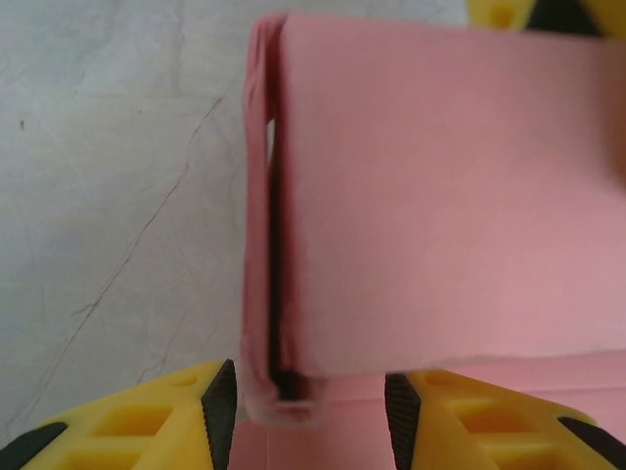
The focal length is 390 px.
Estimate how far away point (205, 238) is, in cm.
13.8
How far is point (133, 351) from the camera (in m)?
0.118
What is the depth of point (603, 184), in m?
0.046
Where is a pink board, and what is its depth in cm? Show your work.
Location: (448, 211)
Endpoints: (433, 27), (433, 365)
Size in the image = 365 - 27 = 338 px
Physical size: about 3.8 cm
Distance = focal length * physical size / size in the image = 390 * 3.8 / 338 = 4.4 cm
